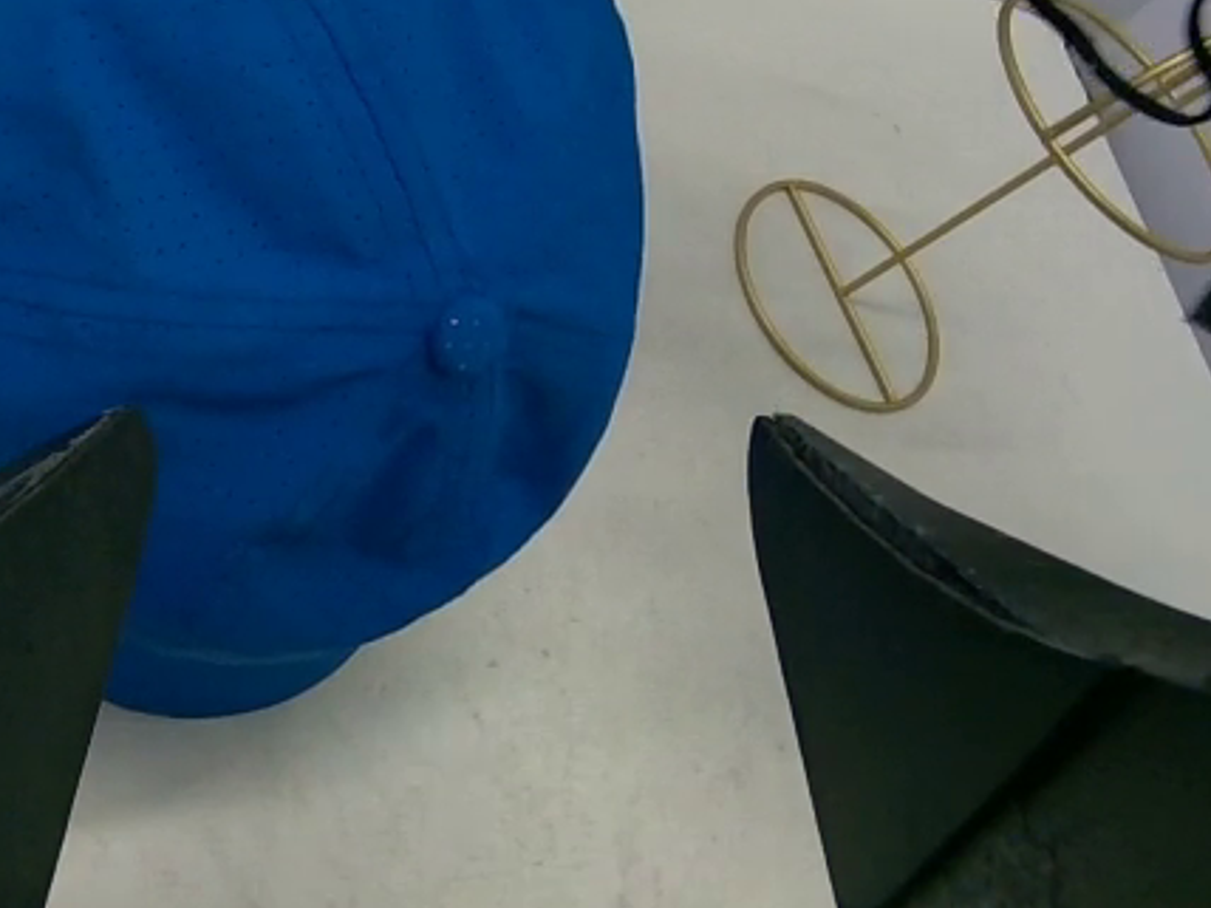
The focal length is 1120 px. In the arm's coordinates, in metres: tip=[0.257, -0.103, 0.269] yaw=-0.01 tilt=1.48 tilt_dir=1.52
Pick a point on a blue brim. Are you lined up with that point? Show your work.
Blue brim: pixel (193, 685)
Going straight down, the gripper lands at: (253, 609)
Gap right in the picture ≈ 0.020 m (as if seen from straight overhead; perspective puts the point's pixel left of the landing spot)
Gap up in the picture ≈ 0.015 m (as if seen from straight overhead; perspective puts the point's pixel below the landing spot)
Picture right, in the arm's axes = (cos(yaw), sin(yaw)) = (cos(-0.01), sin(-0.01)) = (1.000, -0.010)
Picture up, in the arm's axes = (-sin(yaw), cos(yaw)) = (0.010, 1.000)
Move = gap right × picture right + gap up × picture up = 0.020 × (1.000, -0.010) + 0.015 × (0.010, 1.000) = (0.020, 0.015) m
Goal = tip + move = (0.257, -0.103) + (0.020, 0.015) = (0.277, -0.088) m
Distance to move = √(0.020² + 0.015²) = 0.025 m
Lined up (within 0.02 m)? 0.025 ≥ 0.02, so no
